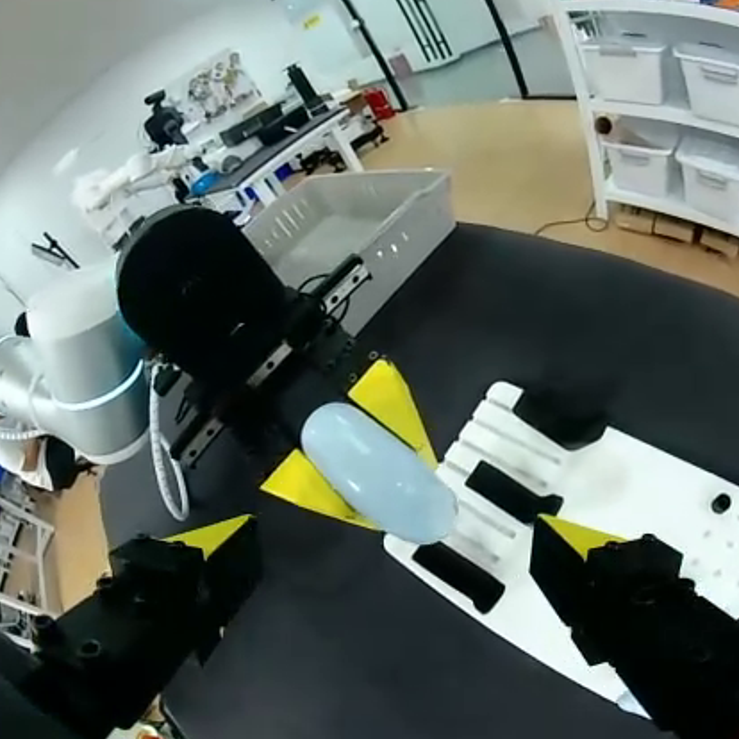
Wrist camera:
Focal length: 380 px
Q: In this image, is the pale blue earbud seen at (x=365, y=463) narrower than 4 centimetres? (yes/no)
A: Yes
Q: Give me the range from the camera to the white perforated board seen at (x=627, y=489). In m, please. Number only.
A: 0.211
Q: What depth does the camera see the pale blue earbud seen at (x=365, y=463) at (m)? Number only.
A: 0.102
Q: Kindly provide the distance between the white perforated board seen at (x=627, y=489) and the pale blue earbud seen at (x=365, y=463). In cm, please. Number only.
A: 19.5
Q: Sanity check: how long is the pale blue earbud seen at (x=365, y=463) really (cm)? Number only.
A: 5.5
